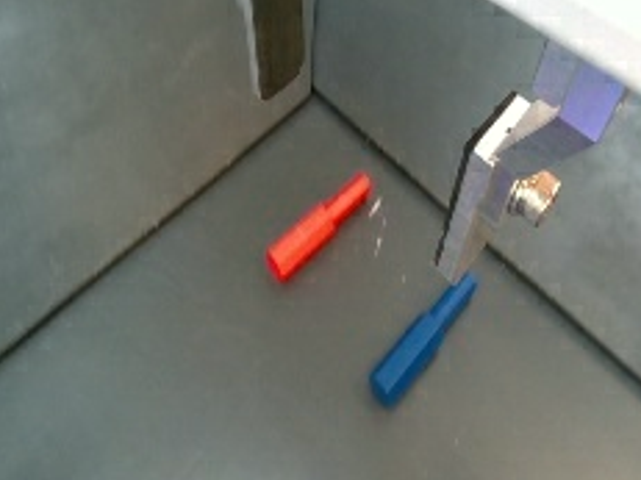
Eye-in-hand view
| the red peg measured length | 10 centimetres |
